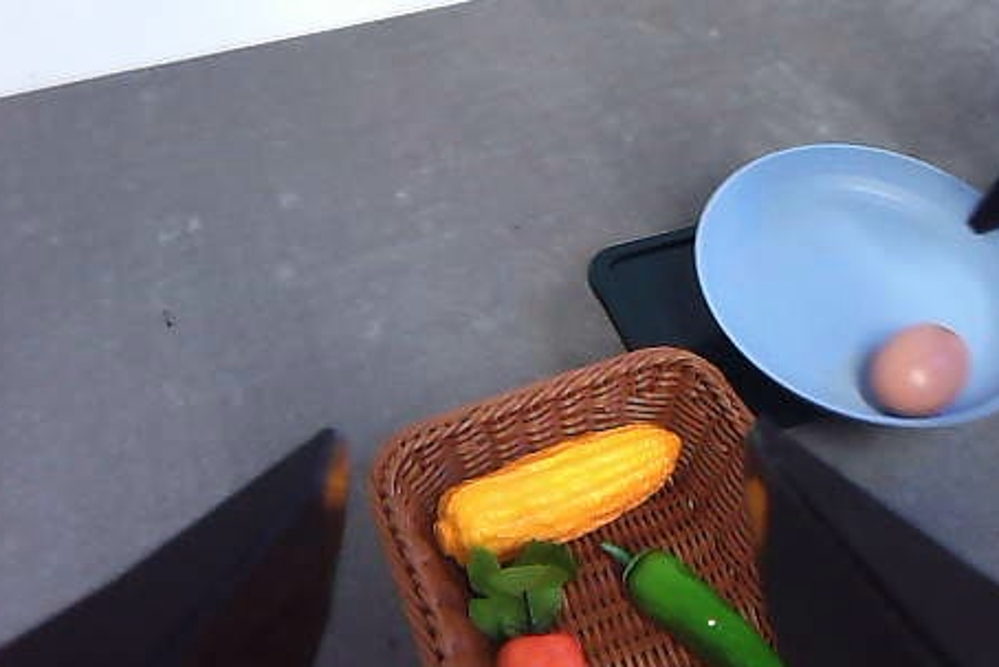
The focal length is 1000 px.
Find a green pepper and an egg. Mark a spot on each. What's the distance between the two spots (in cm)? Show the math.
Green pepper: at (672, 595), depth ≈ 47.5 cm
Egg: at (920, 364), depth ≈ 56.0 cm
Offset across the image ≈ 17.7 cm
Depth offset = 56.0 - 47.5 = 8.5 cm
Distance = sqrt(offset across the image^2 + depth offset^2) = sqrt(17.7^2 + 8.5^2) = 19.6 cm
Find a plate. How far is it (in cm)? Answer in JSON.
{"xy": [828, 245], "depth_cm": 66.7}
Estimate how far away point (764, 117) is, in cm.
81.2
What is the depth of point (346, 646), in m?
0.496
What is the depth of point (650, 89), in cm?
83.6
